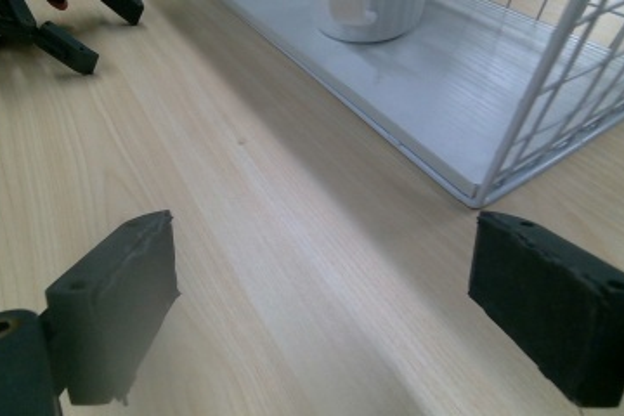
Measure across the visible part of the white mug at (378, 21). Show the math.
Real size ≈ 7.1 cm
Edge pixels: (316, 21), (418, 21)
Size in the image = 418 − 316 = 102 px
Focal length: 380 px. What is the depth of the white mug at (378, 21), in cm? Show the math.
Depth = focal length × real size ÷ size in the image = 380 × 7.1 ÷ 102 = 26.5 cm
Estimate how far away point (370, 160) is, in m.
0.21
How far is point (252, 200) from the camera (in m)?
0.20
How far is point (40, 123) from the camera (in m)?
0.26
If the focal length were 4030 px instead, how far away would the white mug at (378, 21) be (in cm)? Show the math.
Depth = focal length × real size ÷ size in the image = 4030 × 7.1 ÷ 102 = 280.5 cm
